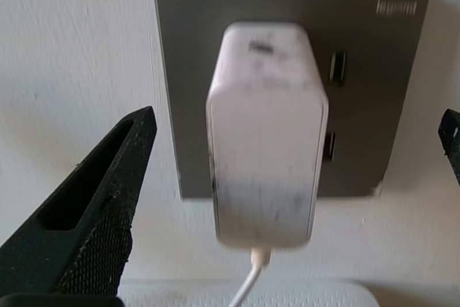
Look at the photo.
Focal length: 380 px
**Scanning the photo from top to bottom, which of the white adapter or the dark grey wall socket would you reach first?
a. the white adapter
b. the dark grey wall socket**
b. the dark grey wall socket

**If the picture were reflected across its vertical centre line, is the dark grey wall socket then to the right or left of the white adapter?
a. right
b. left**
b. left

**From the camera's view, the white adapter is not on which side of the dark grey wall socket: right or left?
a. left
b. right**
b. right

